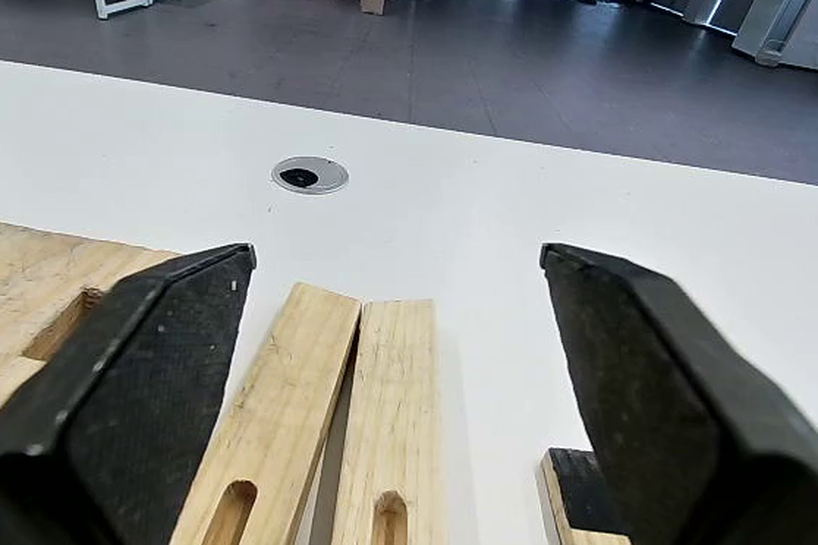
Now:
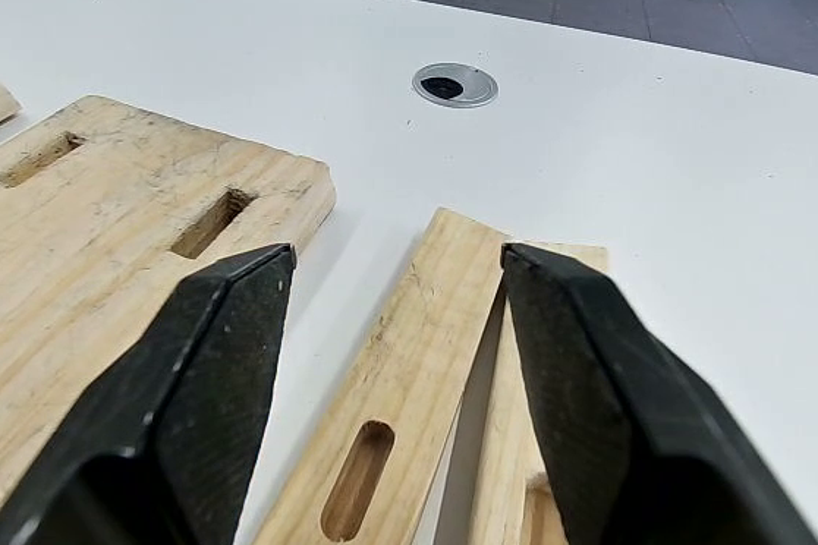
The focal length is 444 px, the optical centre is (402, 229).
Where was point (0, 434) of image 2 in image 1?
out of view
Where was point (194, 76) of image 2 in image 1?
[43, 182]
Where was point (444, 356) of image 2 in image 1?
[302, 411]
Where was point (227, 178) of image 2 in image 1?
[82, 278]
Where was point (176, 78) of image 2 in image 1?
[23, 185]
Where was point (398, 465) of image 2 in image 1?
[260, 514]
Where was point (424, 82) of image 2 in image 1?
[282, 174]
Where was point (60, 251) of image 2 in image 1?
out of view
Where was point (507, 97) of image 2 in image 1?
[358, 183]
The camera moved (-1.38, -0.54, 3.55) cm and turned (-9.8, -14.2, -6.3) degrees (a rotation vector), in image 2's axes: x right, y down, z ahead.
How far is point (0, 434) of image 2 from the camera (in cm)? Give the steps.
Match in image 1: out of view, so can't triangulate
Depth by eye ≈ 11.6 cm
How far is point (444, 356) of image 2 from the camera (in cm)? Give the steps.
Match in image 1: (302, 411)
Lens distortion: small
Corrected for the turn = (302, 411) rotated by (9.8, 14.2, 6.3) degrees = (402, 318)
Shift in x = 402 − 444 = -42 px
Pixels from centre = 402 − 402 = 0 px
Depth = (focal length × move right − pixels from centre × move ahead) ÷ shift = (444 × (-1.38) − 0 × 3.55) ÷ (-42) = (-612.72 − 0) ÷ (-42) = -612.72 ÷ (-42) = 14.6 cm
